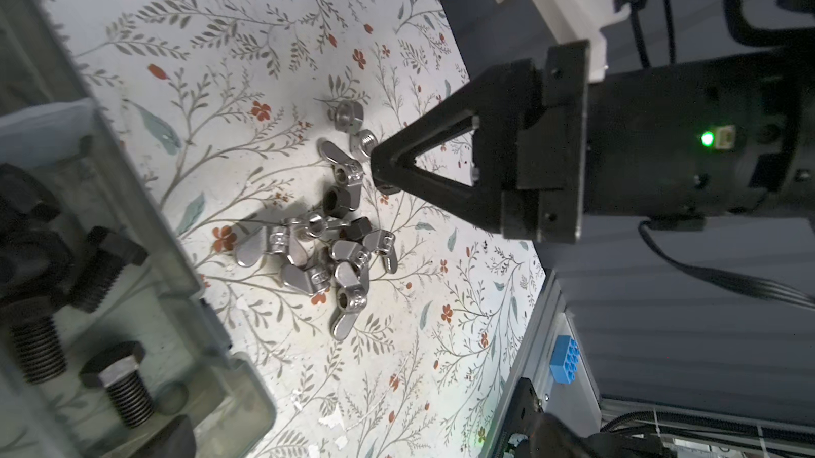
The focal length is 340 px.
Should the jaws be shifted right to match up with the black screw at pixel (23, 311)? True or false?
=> False.
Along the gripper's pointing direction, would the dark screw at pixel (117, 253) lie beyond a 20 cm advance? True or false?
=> False.
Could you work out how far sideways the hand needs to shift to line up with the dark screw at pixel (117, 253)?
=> Left: 10.8 cm.
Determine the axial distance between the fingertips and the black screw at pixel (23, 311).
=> About 4.5 cm.
